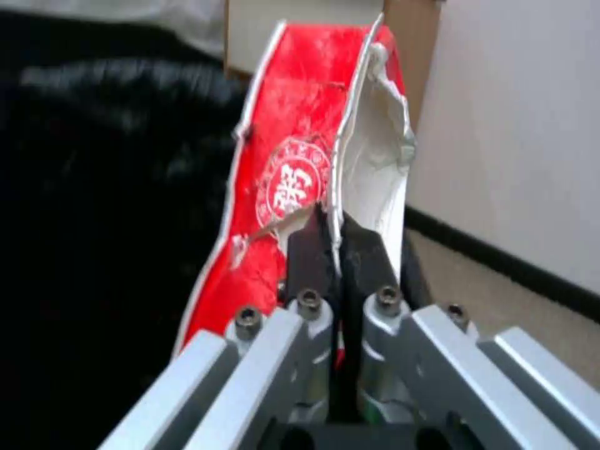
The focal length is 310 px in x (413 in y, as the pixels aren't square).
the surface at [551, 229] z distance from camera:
70.3 cm.
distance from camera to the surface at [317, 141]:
16.3 cm.
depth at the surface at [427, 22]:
65.9 cm.
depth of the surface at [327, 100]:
16.7 cm.
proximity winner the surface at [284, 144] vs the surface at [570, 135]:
The surface at [284, 144].
